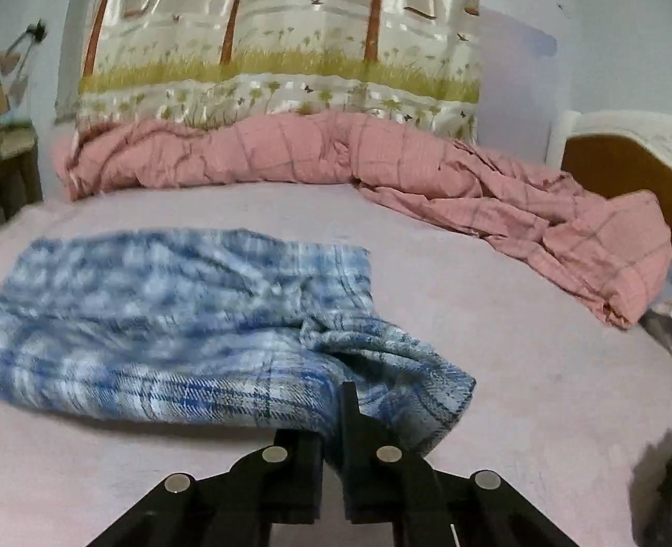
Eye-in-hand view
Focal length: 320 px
<question>Distance of the point at <114, 169> from camera < 440 mm? Reply YES or NO.</question>
<answer>NO.</answer>
<question>I'd like the distance from the camera to the point at <141, 86>. Give it in millimetres. Digits only.</question>
<answer>866</answer>
<question>Checking: how far is the point at <439, 145> from my camera right now, in millimetres? Digits only.</question>
<answer>736</answer>
<question>Estimate how far the point at <446, 345> lies from the point at <293, 78> in the physical scene. Give it in millimetres. Digits only.</question>
<answer>960</answer>
